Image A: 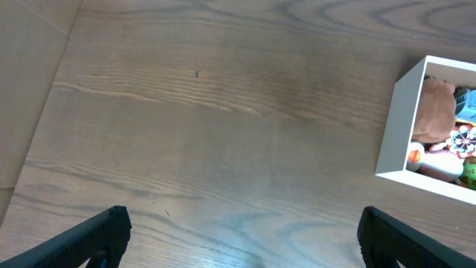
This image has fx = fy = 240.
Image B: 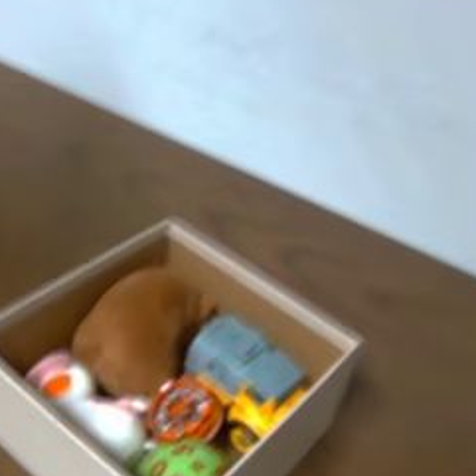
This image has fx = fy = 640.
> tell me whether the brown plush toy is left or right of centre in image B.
left
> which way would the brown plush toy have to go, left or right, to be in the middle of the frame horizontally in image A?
left
